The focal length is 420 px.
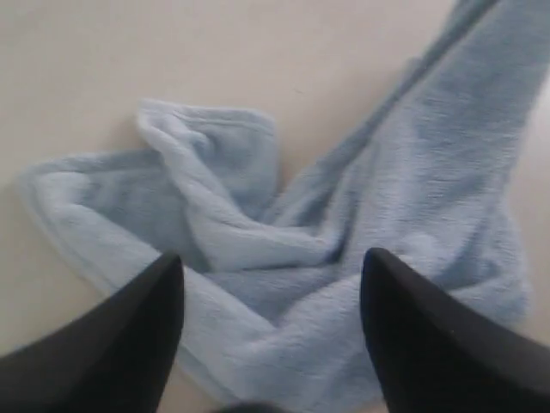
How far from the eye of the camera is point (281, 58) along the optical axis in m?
0.425

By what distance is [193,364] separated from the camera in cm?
28.2

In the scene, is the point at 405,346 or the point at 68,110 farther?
the point at 68,110

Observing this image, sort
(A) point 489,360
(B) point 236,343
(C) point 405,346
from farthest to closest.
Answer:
(B) point 236,343
(C) point 405,346
(A) point 489,360

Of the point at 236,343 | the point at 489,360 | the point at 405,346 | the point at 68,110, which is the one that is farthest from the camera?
the point at 68,110

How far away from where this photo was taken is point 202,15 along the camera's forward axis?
0.448 m

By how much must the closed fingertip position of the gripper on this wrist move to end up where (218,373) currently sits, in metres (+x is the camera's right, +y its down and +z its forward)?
(-0.035, 0.083, 0.144)

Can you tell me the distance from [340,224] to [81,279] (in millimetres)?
198

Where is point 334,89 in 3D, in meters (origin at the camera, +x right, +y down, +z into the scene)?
(0.059, -0.095, 0.410)

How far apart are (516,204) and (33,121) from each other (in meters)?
0.416

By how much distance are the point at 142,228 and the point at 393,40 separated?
316mm

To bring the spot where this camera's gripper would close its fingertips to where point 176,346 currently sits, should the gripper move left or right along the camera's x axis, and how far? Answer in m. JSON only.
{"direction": "left", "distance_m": 0.027}

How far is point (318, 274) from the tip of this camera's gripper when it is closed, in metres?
0.190

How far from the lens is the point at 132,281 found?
93 mm

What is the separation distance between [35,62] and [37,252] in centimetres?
19.4

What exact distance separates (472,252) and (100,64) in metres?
0.365

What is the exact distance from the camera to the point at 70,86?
0.394m

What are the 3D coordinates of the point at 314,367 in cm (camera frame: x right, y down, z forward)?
(2.5, 10.9, 25.8)

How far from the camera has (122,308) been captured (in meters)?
0.082

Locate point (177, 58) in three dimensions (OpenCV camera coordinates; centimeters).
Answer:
(-9.4, -12.5, 41.6)

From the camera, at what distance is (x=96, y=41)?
1.388 feet

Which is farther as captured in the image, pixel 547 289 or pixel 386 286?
pixel 547 289

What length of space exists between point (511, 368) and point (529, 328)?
0.291 meters

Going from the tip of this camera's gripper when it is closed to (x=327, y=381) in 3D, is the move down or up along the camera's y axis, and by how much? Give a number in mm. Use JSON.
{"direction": "down", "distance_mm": 87}

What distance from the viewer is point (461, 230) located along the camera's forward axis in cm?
31.0

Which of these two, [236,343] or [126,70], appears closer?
[236,343]

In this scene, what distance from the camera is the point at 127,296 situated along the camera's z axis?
0.088 metres
